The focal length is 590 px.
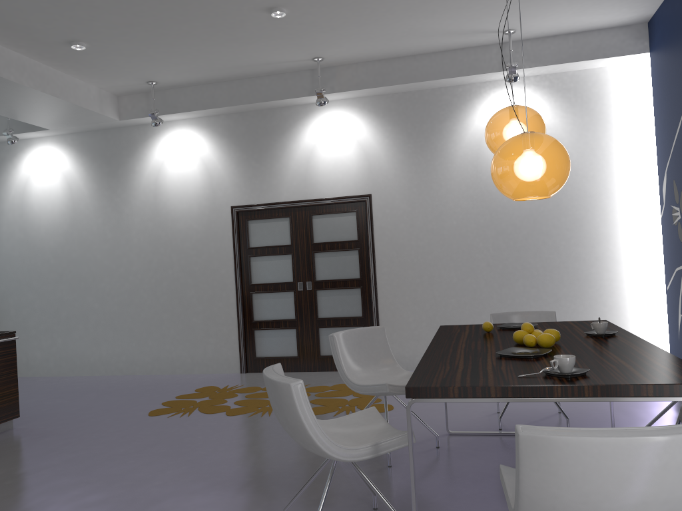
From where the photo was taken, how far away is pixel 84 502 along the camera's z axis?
11.1 ft

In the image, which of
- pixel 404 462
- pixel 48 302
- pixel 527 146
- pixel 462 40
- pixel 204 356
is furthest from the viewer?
pixel 48 302

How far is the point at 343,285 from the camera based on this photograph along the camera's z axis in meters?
6.97

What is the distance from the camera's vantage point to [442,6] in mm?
5235

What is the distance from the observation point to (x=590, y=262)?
20.8ft

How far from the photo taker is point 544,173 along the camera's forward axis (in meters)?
2.61

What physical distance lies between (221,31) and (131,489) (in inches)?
158

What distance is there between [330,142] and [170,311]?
2.92 metres

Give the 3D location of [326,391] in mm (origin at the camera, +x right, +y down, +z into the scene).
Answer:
(-150, 1367, 5929)

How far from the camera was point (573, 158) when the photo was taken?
20.9 ft

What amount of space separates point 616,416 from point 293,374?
144 inches

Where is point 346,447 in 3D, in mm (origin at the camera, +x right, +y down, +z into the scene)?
(24, 818, 2515)

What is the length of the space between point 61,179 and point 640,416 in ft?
23.6

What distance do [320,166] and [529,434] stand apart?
5699mm

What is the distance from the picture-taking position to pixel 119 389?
6.69 metres

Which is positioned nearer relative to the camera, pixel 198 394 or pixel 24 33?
pixel 24 33

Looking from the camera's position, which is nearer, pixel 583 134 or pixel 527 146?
pixel 527 146

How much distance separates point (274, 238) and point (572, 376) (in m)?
5.24

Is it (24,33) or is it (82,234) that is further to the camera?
(82,234)

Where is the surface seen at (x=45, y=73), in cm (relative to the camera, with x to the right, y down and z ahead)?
(-304, -187, 607)

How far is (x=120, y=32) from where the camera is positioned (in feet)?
17.6

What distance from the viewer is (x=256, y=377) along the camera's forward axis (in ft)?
22.7

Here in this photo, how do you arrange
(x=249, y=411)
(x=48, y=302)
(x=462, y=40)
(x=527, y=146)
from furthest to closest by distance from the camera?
(x=48, y=302), (x=462, y=40), (x=249, y=411), (x=527, y=146)
